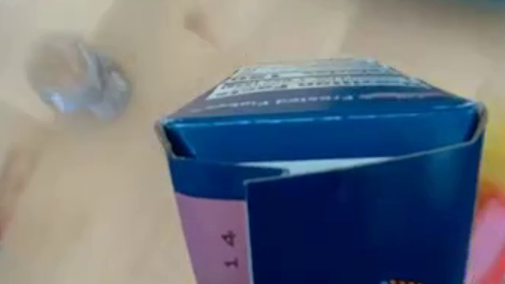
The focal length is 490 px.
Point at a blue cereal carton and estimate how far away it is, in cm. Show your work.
Pixel: (322, 150)
Opposite edges: (194, 268), (463, 268)
Size in pixels = 463 − 194 = 269 px
Real size ≈ 3.4 cm
Distance = focal length × real size / size in pixels = 490 × 3.4 / 269 = 6.2 cm
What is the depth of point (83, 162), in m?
0.32
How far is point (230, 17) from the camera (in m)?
0.31
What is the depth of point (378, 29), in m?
0.31
